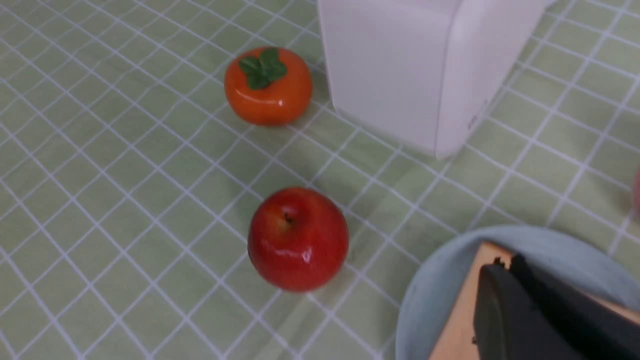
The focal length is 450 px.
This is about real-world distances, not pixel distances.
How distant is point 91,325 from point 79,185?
162mm

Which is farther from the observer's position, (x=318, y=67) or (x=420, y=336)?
(x=318, y=67)

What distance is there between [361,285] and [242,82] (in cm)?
22.6

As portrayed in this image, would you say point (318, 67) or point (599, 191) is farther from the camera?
point (318, 67)

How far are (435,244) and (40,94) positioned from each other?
0.522 m

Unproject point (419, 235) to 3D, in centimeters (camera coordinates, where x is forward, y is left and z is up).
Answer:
(39.3, -7.8, -4.1)

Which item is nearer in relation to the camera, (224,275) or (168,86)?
(224,275)

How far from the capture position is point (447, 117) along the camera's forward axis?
35.4cm

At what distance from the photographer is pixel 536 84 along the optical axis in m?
0.456

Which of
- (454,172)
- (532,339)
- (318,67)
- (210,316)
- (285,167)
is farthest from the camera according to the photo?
(318,67)

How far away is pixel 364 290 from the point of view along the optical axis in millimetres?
375

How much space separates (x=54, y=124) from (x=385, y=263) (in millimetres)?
431

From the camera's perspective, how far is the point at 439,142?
378 mm

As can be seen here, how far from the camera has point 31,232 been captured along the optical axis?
0.464m

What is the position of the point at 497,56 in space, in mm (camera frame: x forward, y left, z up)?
(376, -138, 109)

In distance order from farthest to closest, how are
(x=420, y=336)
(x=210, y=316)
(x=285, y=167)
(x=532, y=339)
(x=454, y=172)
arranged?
1. (x=285, y=167)
2. (x=454, y=172)
3. (x=210, y=316)
4. (x=420, y=336)
5. (x=532, y=339)

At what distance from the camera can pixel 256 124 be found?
46.5 cm

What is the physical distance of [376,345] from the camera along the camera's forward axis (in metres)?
0.351

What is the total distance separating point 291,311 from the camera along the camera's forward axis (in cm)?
37.6

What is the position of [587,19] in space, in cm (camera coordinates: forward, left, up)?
(49.1, -27.8, 18.3)

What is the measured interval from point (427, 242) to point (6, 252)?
41.4 cm

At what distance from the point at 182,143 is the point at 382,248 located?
0.249m

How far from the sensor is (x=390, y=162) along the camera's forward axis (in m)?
0.438
